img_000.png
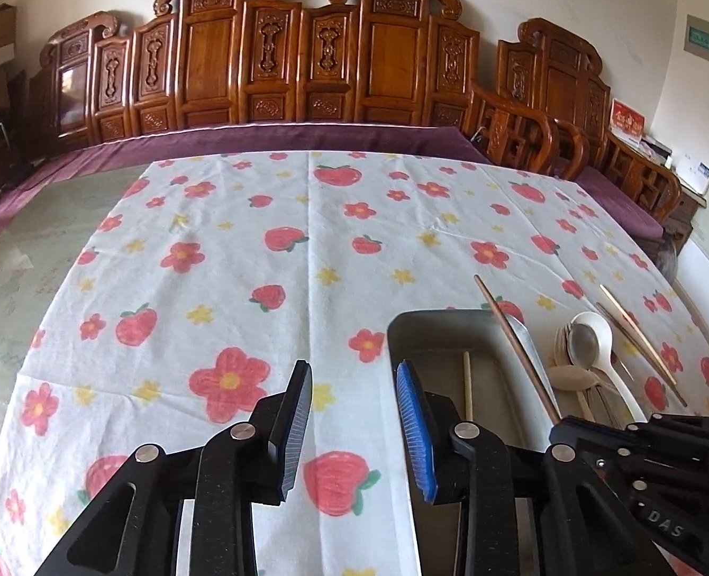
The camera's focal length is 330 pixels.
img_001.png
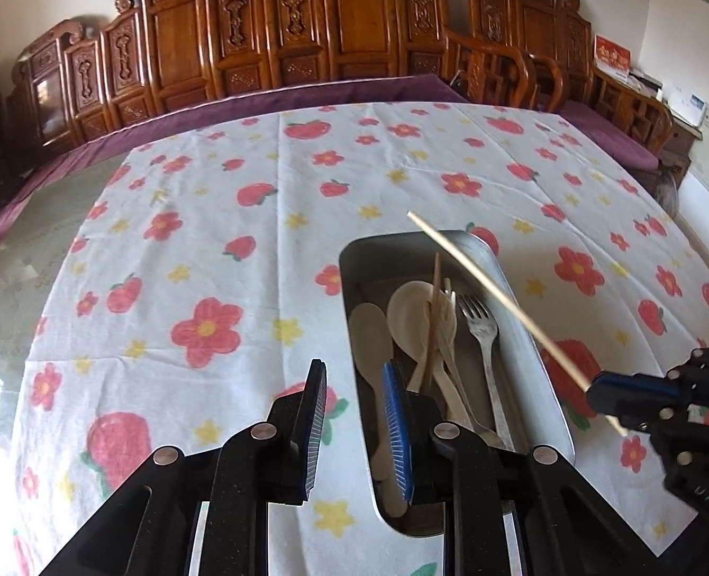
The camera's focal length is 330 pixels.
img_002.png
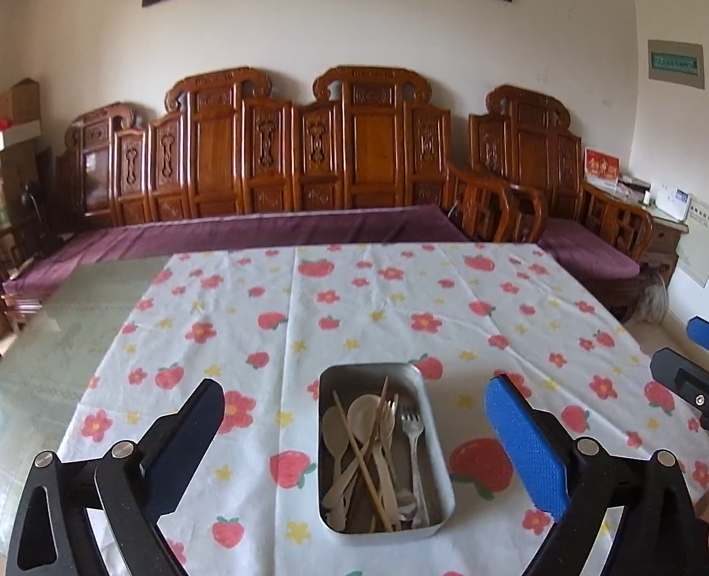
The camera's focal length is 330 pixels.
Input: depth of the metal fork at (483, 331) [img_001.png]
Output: approximately 23.7 centimeters
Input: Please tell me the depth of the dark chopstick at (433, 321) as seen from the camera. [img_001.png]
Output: approximately 24.1 centimeters
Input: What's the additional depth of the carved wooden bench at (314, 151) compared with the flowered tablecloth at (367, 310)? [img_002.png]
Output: approximately 72.7 centimeters
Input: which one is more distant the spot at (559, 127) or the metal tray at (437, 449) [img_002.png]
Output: the spot at (559, 127)
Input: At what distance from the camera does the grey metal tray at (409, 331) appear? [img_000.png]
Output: approximately 25.7 centimeters
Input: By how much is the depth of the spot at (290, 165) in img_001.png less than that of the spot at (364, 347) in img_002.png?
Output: 7.2 centimeters
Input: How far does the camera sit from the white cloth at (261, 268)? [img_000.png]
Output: approximately 34.6 centimeters
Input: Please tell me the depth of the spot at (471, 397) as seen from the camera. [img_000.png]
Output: approximately 25.0 centimeters
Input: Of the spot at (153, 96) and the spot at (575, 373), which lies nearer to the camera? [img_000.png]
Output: the spot at (575, 373)
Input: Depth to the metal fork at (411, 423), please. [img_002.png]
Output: approximately 35.3 centimeters
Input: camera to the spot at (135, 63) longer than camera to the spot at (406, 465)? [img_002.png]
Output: yes
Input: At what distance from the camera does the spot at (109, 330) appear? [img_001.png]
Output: approximately 26.0 centimeters
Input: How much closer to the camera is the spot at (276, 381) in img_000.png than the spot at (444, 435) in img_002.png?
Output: 10.6 centimeters
